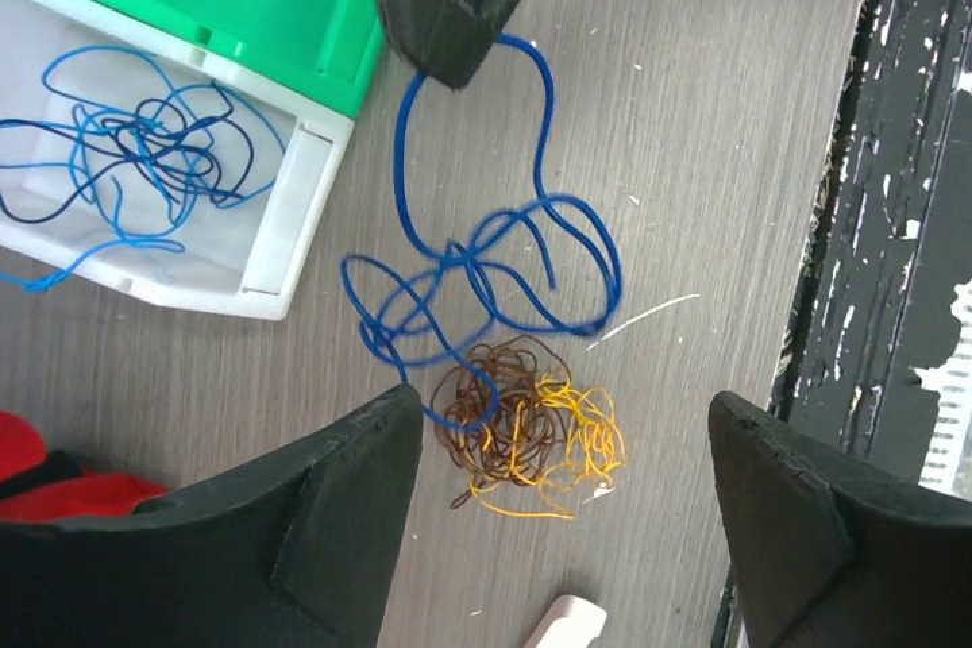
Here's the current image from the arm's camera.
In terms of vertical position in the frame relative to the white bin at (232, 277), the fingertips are further down.
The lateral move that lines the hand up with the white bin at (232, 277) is 0.19m left.
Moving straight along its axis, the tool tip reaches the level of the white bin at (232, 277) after 0.15m.
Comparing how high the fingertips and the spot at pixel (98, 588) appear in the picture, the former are higher.
